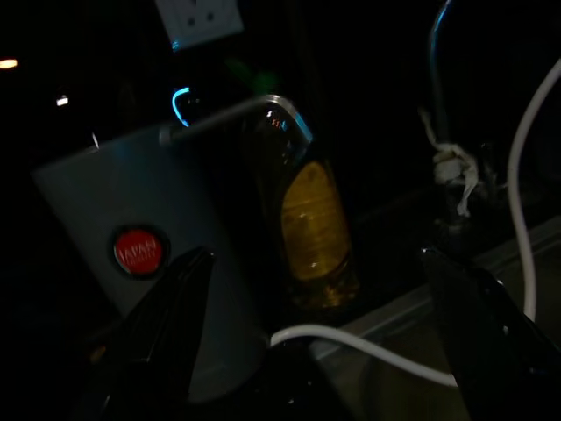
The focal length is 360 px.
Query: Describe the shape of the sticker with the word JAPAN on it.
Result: Round, like a circle.
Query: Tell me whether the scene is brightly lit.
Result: No, it's very dark.
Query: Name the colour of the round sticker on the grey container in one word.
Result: Red
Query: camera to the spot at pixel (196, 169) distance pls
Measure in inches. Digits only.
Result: 11.5
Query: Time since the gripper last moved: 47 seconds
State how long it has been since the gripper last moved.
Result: The gripper last moved 47 seconds ago.
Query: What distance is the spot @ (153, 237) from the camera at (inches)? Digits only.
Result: 10.3
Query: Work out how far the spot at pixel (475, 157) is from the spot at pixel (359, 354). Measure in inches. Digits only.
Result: 10.3
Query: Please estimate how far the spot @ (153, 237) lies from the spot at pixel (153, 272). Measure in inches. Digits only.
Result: 1.1
